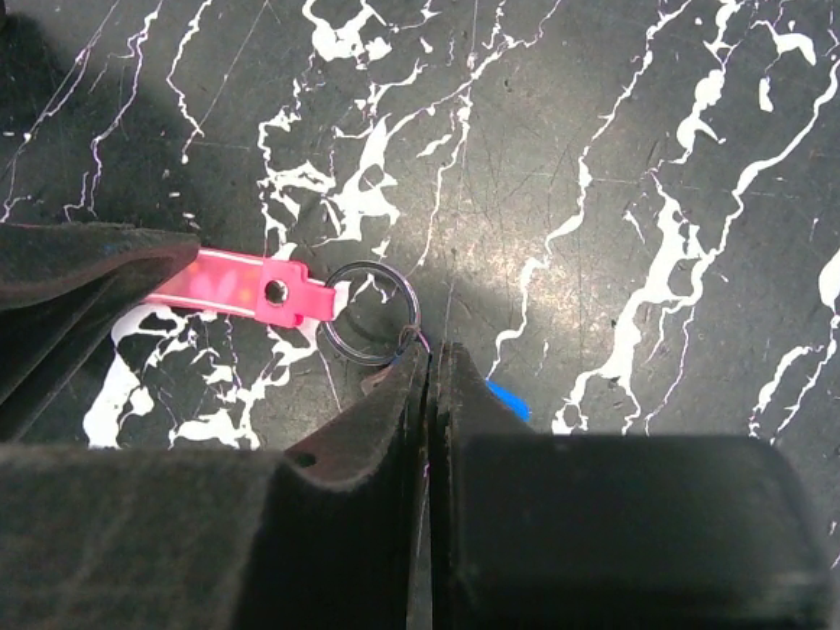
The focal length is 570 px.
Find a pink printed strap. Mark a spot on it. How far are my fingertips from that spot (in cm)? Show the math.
Where the fingertips would meet: at (432, 352), depth ≈ 14.9 cm
Pink printed strap: at (271, 291), depth ≈ 17.1 cm
Ahead = object depth - fingertip depth = 17.1 - 14.9 = 2.2 cm
Right of the fingertips ≈ -5.0 cm
Down from the fingertips ≈ -1.6 cm
Total distance = √(ahead² + right² + down²) = √(2.2² + (-5.0)² + (-1.6)²) = 5.7 cm
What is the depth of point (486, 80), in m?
0.183
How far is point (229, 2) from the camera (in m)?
0.178
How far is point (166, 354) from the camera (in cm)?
17.6
